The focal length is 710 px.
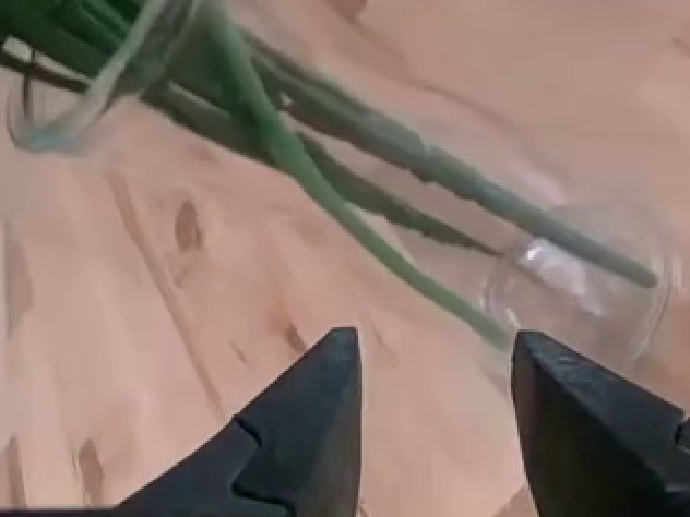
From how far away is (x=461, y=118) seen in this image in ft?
0.789

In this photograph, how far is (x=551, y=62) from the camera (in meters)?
0.221

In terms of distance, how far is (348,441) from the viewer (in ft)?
0.288

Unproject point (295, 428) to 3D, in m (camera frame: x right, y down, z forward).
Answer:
(-0.005, 0.017, 0.073)

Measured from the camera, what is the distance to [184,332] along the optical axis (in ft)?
1.022

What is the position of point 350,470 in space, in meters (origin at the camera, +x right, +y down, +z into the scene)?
(0.001, 0.026, 0.089)

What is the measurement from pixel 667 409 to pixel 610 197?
127 millimetres

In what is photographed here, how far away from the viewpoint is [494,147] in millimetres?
227

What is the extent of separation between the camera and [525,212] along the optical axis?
0.210 m

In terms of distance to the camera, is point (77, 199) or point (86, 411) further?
point (77, 199)

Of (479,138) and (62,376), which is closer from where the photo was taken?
(479,138)

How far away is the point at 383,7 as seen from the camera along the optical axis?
0.291m

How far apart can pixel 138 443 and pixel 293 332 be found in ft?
0.318

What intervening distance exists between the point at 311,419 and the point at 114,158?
376mm

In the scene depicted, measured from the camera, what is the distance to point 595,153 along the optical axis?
7.88 inches

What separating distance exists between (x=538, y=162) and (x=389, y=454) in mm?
100

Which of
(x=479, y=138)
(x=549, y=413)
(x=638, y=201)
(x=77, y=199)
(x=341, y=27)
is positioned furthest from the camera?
(x=77, y=199)

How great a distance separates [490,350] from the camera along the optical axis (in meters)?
0.203

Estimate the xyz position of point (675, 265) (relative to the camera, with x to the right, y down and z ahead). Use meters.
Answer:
(0.083, 0.002, 0.174)

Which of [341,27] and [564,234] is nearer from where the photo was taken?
[564,234]

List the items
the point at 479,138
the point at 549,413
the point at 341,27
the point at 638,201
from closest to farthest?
the point at 549,413
the point at 638,201
the point at 479,138
the point at 341,27

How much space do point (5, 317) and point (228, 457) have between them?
430 millimetres

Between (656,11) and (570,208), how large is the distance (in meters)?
0.064
